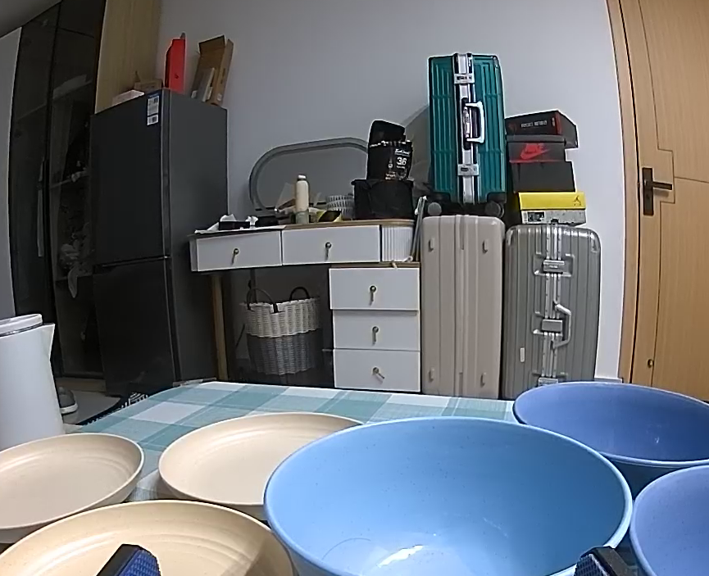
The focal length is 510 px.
[request] The spot at pixel (x=343, y=472) or the spot at pixel (x=256, y=140): which one is nearer the camera?
A: the spot at pixel (x=256, y=140) B: the spot at pixel (x=343, y=472)
[reply] B
[request] Answer this for the image: the spot at pixel (x=190, y=245) closer to the camera than the spot at pixel (x=525, y=223)?
A: Yes B: No
[reply] B
[request] the spot at pixel (x=356, y=163) or the spot at pixel (x=362, y=520) nearer to camera
A: the spot at pixel (x=362, y=520) B: the spot at pixel (x=356, y=163)
[reply] A
[request] how far away is the spot at pixel (x=213, y=161) from the camera in this shot
A: 3.95 m B: 2.41 m C: 10.55 m D: 6.45 m
[reply] B
[request] Work out how far the spot at pixel (x=190, y=245) is from the spot at pixel (x=525, y=223).
A: 1.44 m B: 0.96 m C: 2.15 m D: 3.21 m
[reply] A
